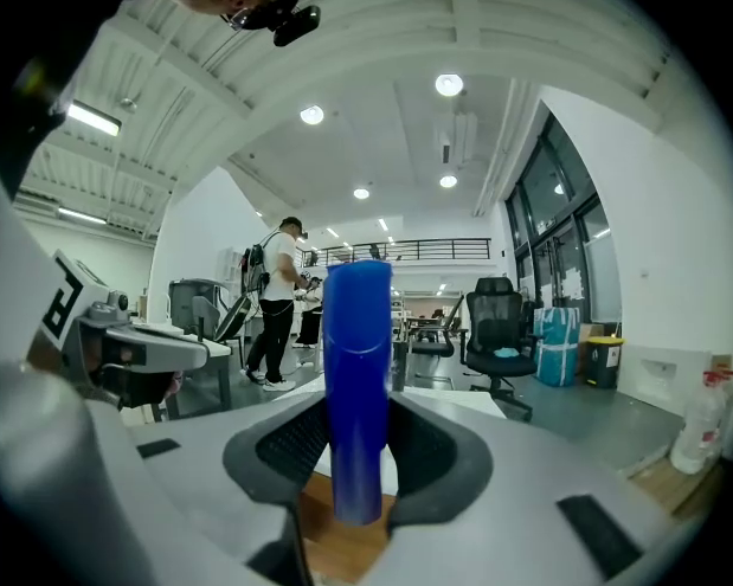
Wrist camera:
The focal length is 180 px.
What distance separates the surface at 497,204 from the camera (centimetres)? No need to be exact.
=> 447 centimetres
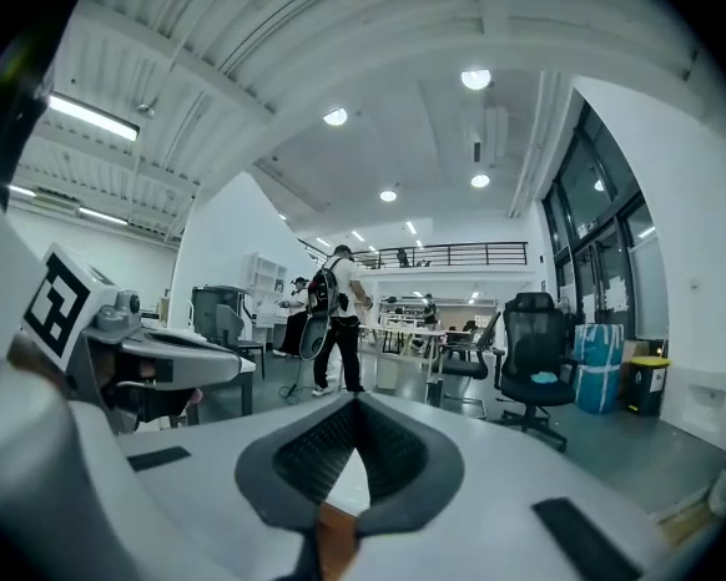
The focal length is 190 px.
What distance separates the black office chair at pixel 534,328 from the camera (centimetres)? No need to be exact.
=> 119 centimetres
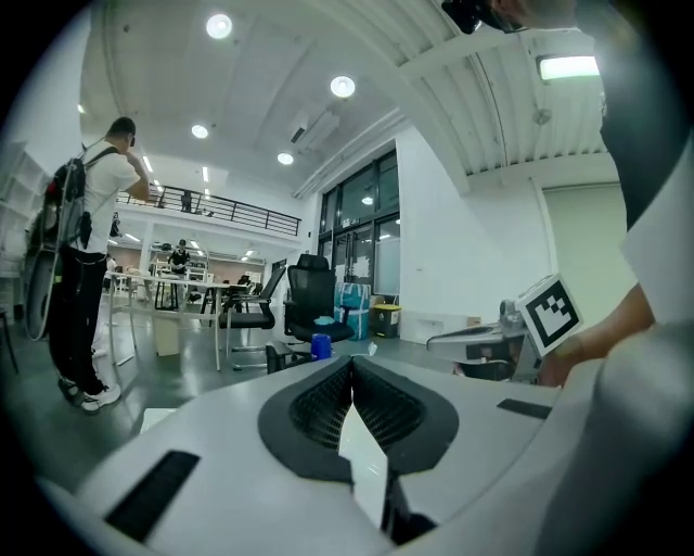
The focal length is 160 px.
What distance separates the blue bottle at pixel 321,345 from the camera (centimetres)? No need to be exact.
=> 38 centimetres
